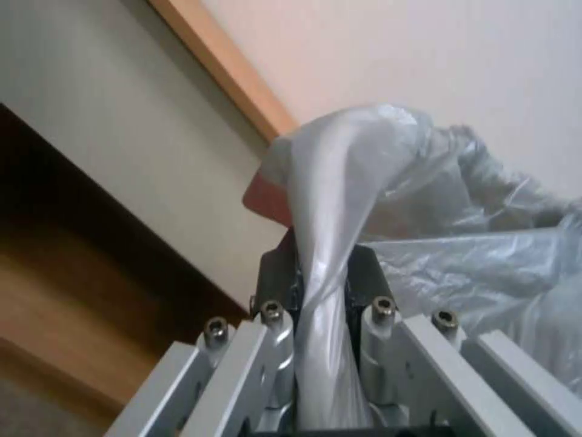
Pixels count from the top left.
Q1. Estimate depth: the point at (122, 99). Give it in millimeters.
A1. The depth is 289mm.

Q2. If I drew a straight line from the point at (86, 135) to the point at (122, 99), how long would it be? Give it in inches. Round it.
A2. Approximately 2in.

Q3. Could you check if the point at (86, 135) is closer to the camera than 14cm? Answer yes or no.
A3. no

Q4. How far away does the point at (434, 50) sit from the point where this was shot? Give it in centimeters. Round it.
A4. 58cm from the camera.

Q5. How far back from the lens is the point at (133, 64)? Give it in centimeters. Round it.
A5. It's roughly 28cm from the lens.

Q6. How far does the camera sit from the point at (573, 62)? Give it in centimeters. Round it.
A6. Roughly 60cm.

